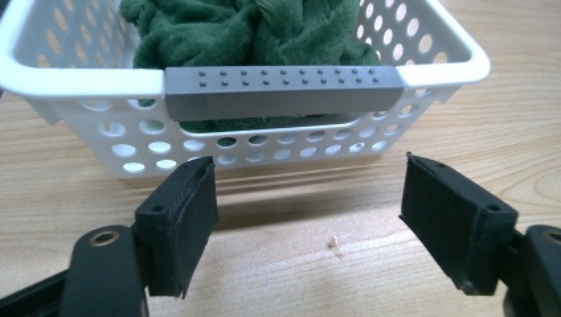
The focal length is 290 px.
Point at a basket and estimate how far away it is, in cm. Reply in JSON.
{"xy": [69, 42], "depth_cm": 11.6}
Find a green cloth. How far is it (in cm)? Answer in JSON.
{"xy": [197, 32], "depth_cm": 15.3}
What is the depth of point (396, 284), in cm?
13.6
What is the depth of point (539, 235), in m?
0.062
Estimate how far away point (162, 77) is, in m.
0.087
